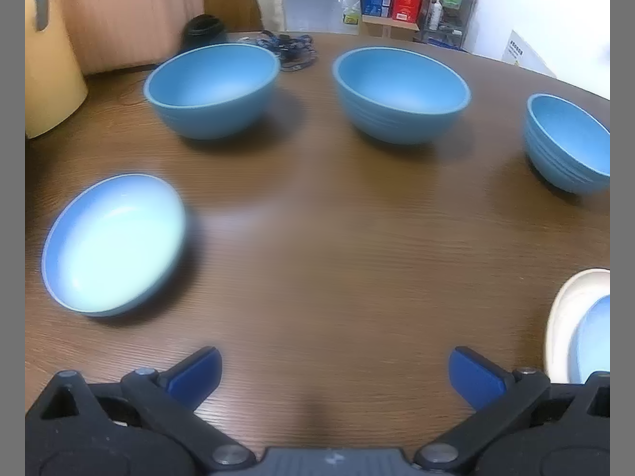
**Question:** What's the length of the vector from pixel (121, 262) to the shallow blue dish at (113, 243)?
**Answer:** 0.9 inches

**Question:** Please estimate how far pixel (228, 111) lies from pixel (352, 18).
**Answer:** 98.5 inches

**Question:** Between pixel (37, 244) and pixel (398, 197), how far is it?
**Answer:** 15.1 inches

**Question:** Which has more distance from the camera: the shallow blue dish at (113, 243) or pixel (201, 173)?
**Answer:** Pixel (201, 173)

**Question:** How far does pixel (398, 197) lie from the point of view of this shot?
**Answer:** 13.4 inches

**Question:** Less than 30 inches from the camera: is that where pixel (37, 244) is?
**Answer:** Yes

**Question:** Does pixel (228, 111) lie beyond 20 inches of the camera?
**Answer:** No

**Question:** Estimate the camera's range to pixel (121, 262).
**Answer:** 11.1 inches

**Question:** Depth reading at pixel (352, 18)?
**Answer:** 90.0 inches

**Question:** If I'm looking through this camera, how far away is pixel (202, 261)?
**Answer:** 11.5 inches

